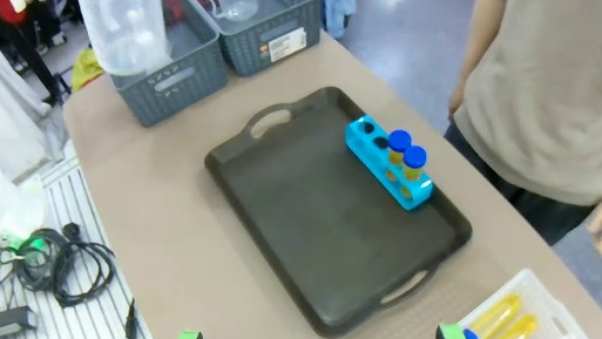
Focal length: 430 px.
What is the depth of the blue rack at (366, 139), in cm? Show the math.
Physical size ≈ 17.2 cm
Edge pixels: (351, 124), (424, 200)
Size in the image = √((424 − 351)² + (200 − 124)²) = 105 px
Depth = focal length × physical size ÷ size in the image = 430 × 17.2 ÷ 105 = 70.4 cm
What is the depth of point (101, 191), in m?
0.748
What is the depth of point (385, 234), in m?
0.656
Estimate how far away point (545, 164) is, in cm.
65.7
